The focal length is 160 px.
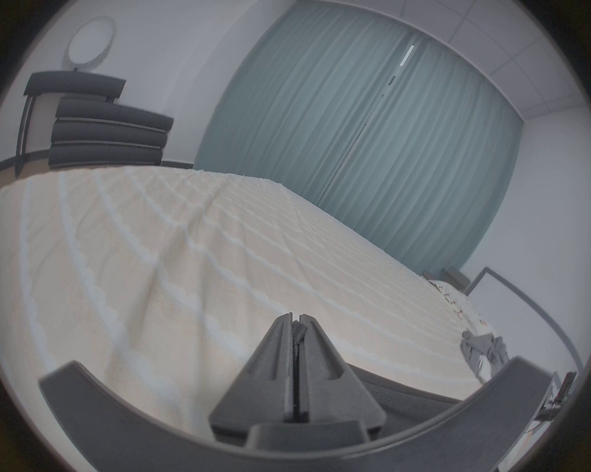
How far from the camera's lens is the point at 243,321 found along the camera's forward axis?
15.9cm

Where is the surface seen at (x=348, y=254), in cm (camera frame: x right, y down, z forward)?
(19.9, 6.6, 56.5)

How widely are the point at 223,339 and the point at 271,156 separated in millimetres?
1647

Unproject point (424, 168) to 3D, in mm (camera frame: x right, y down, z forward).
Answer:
(1156, -603, 1109)

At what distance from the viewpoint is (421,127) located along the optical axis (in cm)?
100.7

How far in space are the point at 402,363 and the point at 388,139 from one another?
156.3 cm

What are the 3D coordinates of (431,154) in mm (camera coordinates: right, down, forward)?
(1218, -733, 1048)

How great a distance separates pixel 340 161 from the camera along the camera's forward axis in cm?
131.9

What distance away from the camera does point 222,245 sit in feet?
0.813

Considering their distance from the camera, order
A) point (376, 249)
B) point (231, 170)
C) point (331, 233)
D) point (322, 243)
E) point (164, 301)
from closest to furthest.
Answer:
point (164, 301), point (322, 243), point (331, 233), point (376, 249), point (231, 170)

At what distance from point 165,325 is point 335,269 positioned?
14.23 inches

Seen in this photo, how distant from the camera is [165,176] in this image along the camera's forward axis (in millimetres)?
322

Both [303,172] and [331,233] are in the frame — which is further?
[303,172]

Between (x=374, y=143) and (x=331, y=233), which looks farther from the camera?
(x=374, y=143)

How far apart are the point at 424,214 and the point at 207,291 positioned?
1.696 metres

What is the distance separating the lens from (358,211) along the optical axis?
1.387 meters

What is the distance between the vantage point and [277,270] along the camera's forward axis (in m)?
0.273

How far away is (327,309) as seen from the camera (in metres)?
0.247

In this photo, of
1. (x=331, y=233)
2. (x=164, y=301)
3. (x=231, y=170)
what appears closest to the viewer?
(x=164, y=301)

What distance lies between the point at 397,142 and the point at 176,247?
5.399 ft

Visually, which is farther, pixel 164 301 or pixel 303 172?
pixel 303 172

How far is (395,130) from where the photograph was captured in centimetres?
109.9

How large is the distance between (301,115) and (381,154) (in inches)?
32.71
